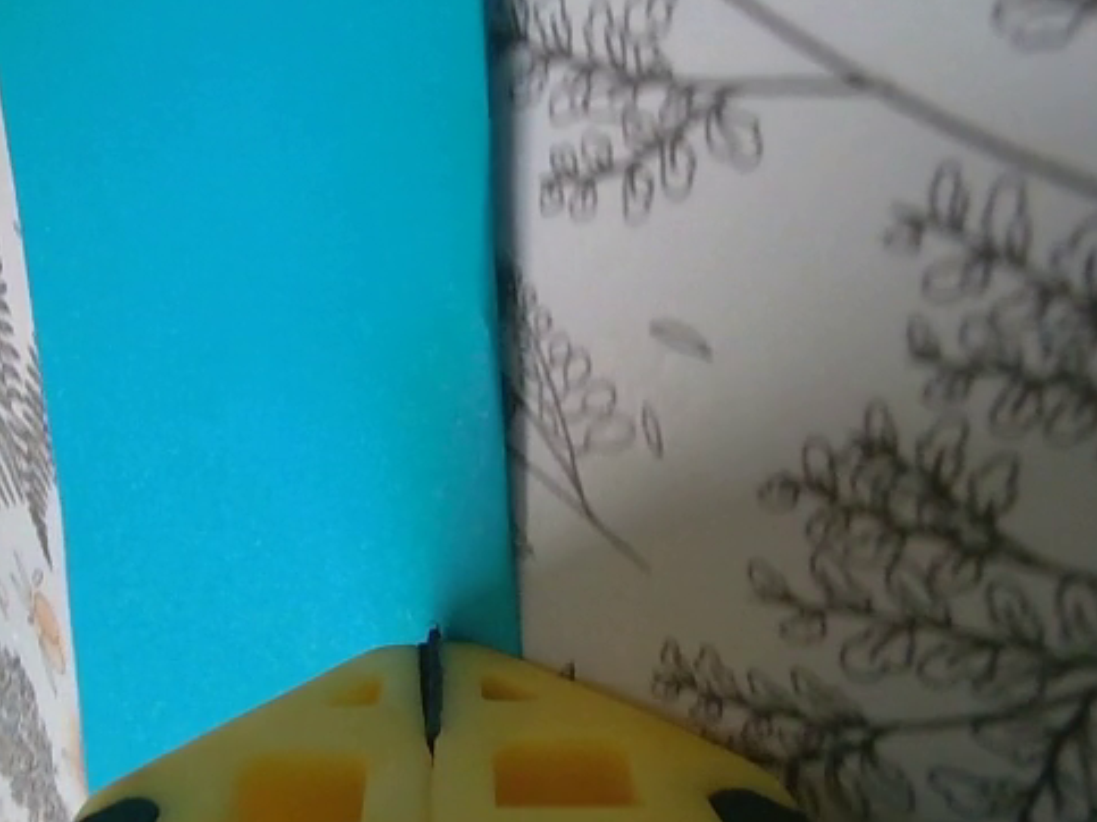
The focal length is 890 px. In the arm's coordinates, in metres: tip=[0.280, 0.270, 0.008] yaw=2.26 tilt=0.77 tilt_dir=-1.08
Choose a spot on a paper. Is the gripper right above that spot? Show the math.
Paper: at (235, 264)
Spot straight below the gripper: (446, 682)
Gap right in the picture ≈ -0.029 m
Gap up in the picture ≈ 0.042 m
Picture right, in the arm's axes = (cos(yaw), sin(yaw)) = (cos(2.26), sin(2.26)) = (-0.636, 0.772)
Picture up, in the arm's axes = (-sin(yaw), cos(yaw)) = (-0.772, -0.636)
Move = gap right × picture right + gap up × picture up = -0.029 × (-0.636, 0.772) + 0.042 × (-0.772, -0.636) = (-0.014, -0.049) m
New position = tip + move = (0.280, 0.270) + (-0.014, -0.049) = (0.266, 0.221) m
Length of the move = √((-0.014)² + (-0.049)²) = 0.051 m
Lined up (within 0.02 m)? 0.051 ≥ 0.02, so no
